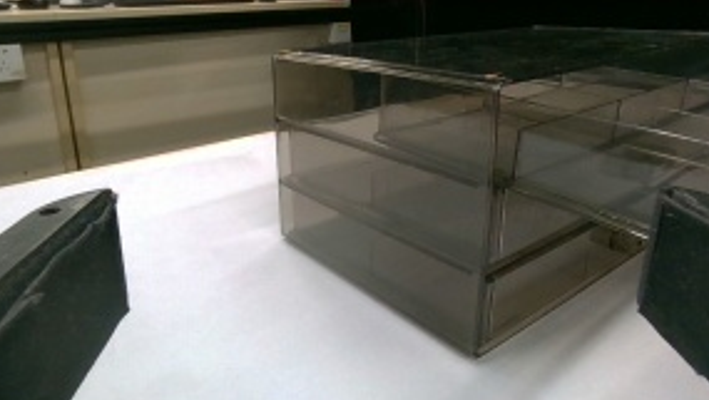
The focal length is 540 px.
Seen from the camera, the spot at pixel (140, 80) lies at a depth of 111.5 cm.
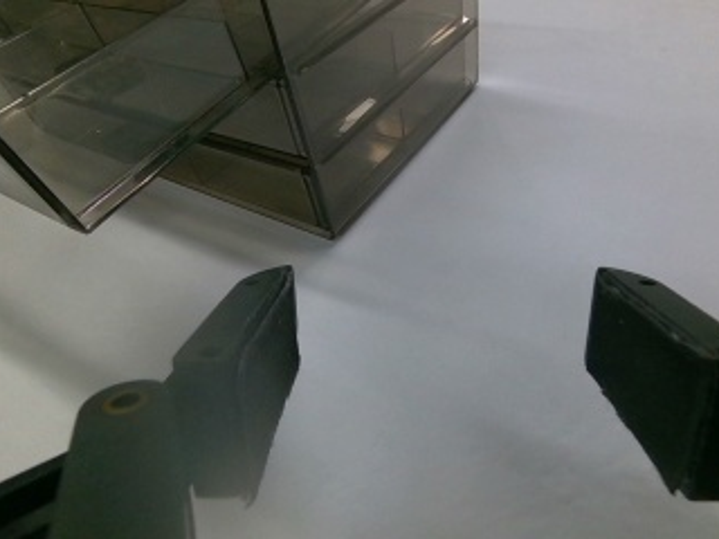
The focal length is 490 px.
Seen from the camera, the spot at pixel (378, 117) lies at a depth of 20.4 cm.
